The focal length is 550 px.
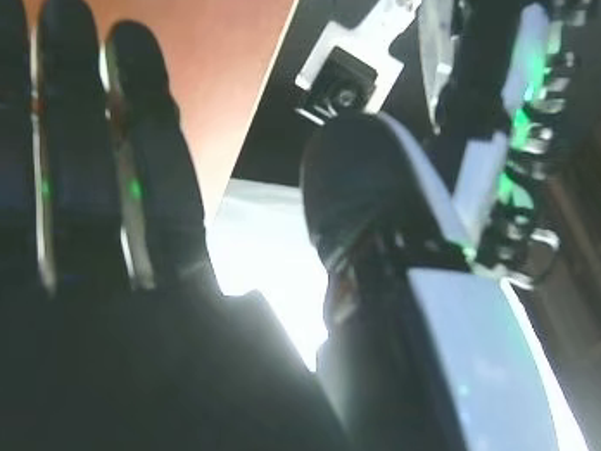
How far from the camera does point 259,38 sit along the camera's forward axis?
8.28 inches

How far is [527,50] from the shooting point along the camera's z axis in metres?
0.171

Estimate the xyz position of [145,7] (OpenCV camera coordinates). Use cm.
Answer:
(-5.6, -7.9, 19.3)

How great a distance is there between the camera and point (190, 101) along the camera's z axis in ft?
0.745

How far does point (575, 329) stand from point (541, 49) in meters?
2.190

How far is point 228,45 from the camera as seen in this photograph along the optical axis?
0.692 ft

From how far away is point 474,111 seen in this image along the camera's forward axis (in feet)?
0.529

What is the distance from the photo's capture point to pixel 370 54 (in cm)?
32.9

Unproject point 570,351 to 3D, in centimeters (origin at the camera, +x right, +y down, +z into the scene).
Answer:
(95.1, 44.8, 210.7)

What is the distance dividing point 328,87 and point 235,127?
4.40 inches

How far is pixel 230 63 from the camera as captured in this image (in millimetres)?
217

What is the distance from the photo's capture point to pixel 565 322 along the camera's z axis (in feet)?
7.101

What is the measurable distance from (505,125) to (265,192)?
0.543m

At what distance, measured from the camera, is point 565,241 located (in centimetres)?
227.7

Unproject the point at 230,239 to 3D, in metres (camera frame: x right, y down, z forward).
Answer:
(-0.082, 0.016, 0.642)
